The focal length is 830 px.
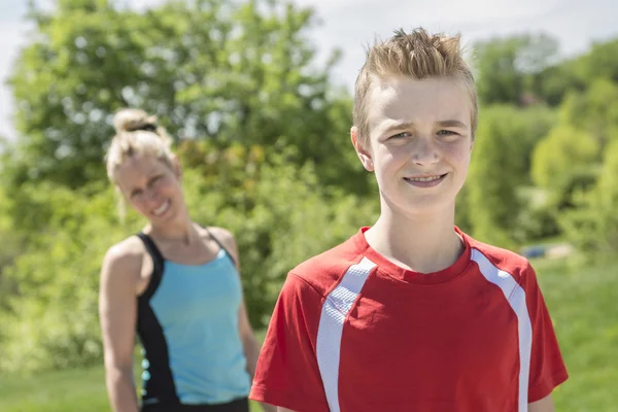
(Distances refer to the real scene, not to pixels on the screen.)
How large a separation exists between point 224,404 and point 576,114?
67967 millimetres

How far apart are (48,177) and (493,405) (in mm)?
29285

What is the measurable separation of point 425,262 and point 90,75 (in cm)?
2803

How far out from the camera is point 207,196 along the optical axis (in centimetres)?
1727

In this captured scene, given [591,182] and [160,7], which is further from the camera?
[591,182]

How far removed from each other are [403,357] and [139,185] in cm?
172

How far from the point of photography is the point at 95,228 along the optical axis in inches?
663

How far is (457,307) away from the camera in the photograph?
189cm

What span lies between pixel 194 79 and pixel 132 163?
90.9ft

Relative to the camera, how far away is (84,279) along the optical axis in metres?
15.2

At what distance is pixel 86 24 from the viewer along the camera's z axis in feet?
93.0

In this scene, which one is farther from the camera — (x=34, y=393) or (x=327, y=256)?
(x=34, y=393)

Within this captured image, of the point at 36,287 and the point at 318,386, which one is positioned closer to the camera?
the point at 318,386

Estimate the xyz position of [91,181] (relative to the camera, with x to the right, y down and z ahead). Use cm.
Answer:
(-757, -84, 2866)

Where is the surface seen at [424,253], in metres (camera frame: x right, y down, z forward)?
(0.27, 0.11, 1.96)

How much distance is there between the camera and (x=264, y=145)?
28.2 metres

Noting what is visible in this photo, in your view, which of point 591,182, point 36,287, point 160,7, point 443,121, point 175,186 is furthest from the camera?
point 591,182

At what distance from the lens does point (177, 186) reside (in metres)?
3.34

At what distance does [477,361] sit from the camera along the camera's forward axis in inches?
73.5

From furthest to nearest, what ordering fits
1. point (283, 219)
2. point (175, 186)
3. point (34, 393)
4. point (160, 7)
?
point (160, 7), point (283, 219), point (34, 393), point (175, 186)

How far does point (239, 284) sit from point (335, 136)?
82.9ft

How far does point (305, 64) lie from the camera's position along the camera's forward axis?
2936 cm

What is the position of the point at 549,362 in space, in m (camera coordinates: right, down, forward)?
(0.60, 0.39, 2.05)
